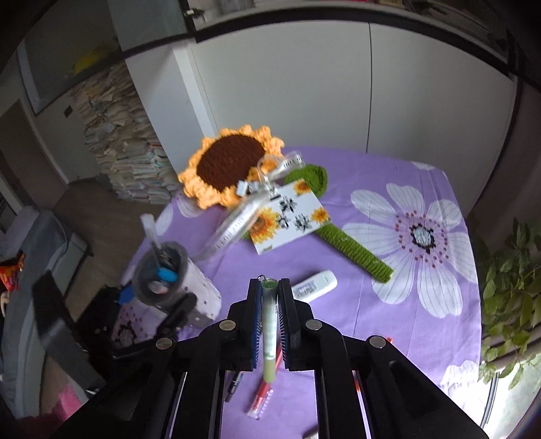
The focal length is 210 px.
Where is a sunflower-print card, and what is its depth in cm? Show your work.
Position in the image: (291, 216)
Endpoints: (249, 230), (318, 200)
Size in pixels = √((318 - 249)² + (230 - 200)²) = 75 px
Physical size ≈ 10.5 cm
Distance = focal length × physical size / size in pixels = 210 × 10.5 / 75 = 29.4 cm
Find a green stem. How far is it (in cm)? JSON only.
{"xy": [356, 253], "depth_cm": 24.5}
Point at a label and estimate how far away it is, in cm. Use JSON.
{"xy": [305, 290], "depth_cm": 23.1}
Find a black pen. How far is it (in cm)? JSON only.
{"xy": [234, 383], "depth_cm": 18.7}
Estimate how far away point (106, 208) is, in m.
1.403
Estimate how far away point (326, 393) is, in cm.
4.3
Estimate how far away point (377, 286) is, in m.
0.231
